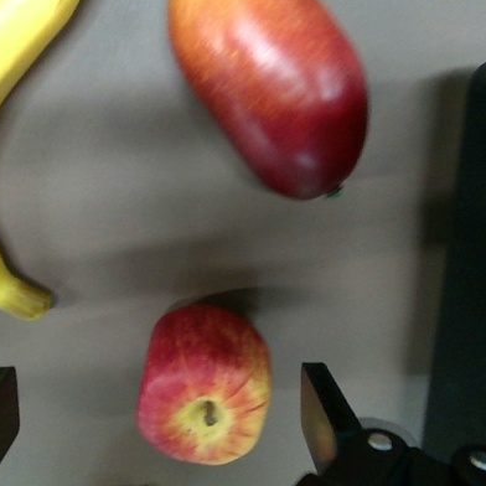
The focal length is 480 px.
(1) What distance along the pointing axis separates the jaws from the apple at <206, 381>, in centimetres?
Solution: approximately 5.0 cm
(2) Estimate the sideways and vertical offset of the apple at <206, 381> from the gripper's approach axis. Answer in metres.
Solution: 0.017 m right and 0.027 m down
